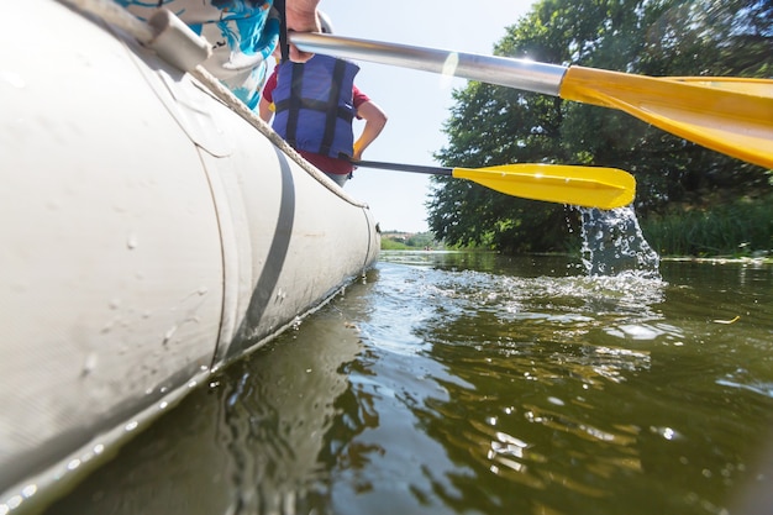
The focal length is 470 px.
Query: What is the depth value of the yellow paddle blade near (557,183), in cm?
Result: 122.1 centimetres
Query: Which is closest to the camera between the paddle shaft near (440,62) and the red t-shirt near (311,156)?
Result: The paddle shaft
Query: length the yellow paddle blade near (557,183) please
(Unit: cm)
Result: 48.2 centimetres
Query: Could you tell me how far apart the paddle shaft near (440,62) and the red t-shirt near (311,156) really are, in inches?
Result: 23.6 inches
